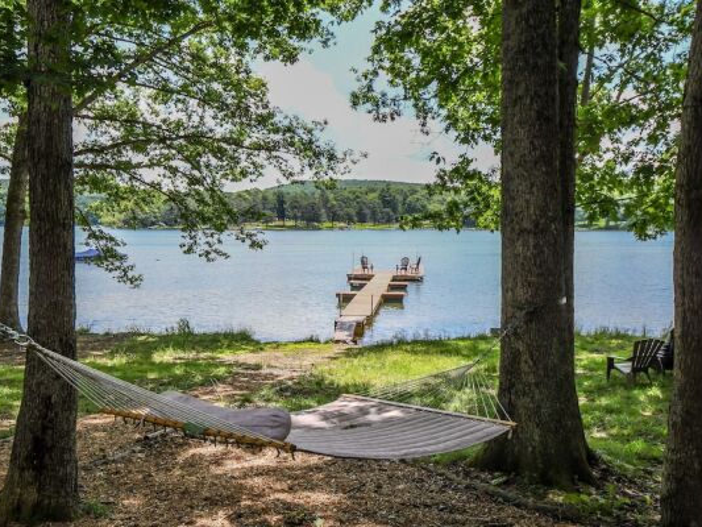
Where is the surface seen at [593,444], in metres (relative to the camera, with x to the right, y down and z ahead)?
(1.96, 1.47, 4.99)

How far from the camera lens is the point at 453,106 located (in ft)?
24.1

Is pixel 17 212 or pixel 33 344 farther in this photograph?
pixel 17 212

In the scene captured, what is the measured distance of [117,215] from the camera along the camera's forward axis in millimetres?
12207

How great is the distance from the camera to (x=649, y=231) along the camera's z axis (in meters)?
8.18

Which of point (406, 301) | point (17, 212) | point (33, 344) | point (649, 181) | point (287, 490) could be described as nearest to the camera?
point (33, 344)

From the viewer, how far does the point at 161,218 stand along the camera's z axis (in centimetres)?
1246

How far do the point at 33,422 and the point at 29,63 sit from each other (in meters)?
1.86

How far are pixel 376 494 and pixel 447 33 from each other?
518 cm

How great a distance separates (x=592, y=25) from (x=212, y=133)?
5.89 metres

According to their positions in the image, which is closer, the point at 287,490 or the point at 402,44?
the point at 287,490

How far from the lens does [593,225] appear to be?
721 cm

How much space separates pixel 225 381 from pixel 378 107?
3804 millimetres

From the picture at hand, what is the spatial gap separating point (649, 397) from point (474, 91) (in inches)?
157

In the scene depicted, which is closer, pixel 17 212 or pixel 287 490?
pixel 287 490

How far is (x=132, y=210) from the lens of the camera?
12139 mm

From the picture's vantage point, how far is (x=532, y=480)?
12.9ft

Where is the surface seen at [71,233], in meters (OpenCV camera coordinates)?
(-1.51, -0.16, 3.31)

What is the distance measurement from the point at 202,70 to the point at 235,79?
23.5 inches

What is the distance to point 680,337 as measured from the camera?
3340mm

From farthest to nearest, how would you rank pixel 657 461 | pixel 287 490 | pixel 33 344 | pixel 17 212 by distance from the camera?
pixel 17 212 > pixel 657 461 > pixel 287 490 > pixel 33 344

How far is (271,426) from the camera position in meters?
3.12

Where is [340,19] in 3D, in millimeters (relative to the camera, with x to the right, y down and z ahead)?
(-145, -3346, 8413)
